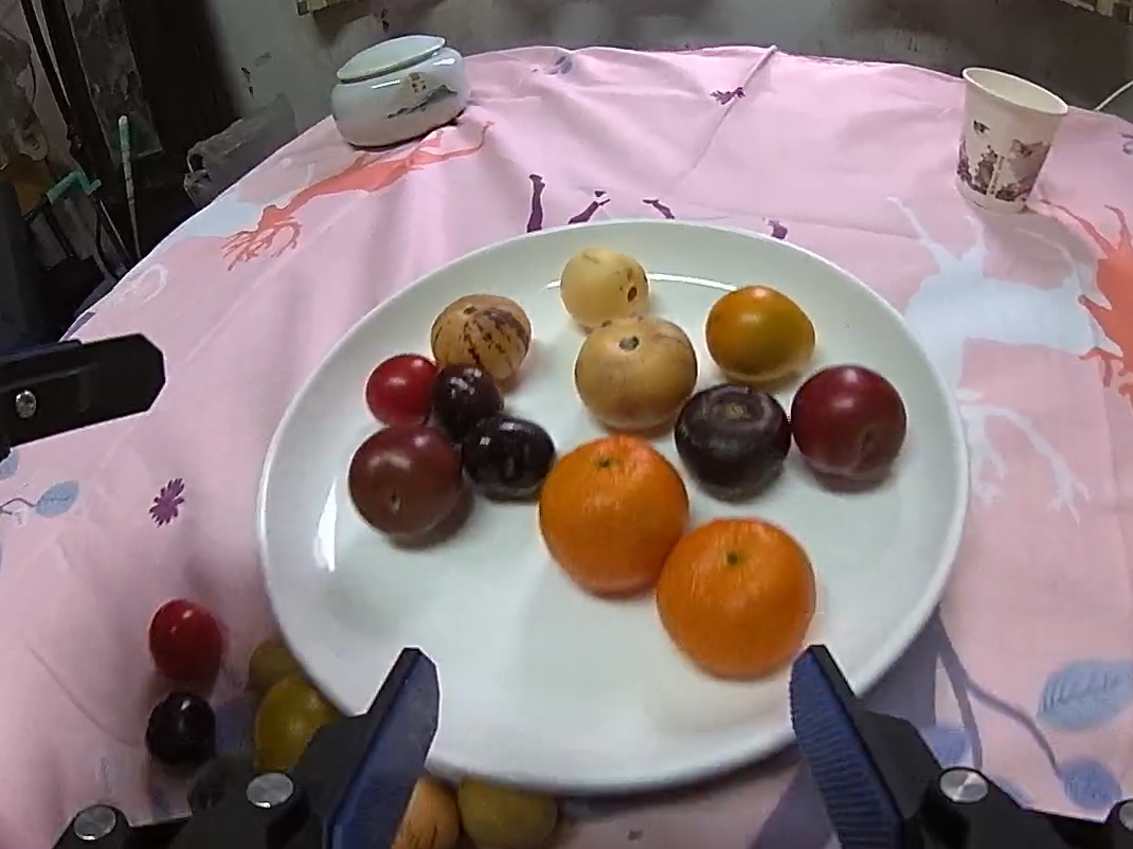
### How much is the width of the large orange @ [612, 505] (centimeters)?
4 centimeters

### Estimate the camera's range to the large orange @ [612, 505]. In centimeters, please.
19 centimeters

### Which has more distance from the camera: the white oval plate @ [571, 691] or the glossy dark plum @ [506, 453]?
the glossy dark plum

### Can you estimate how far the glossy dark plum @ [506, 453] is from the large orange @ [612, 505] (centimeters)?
5 centimeters

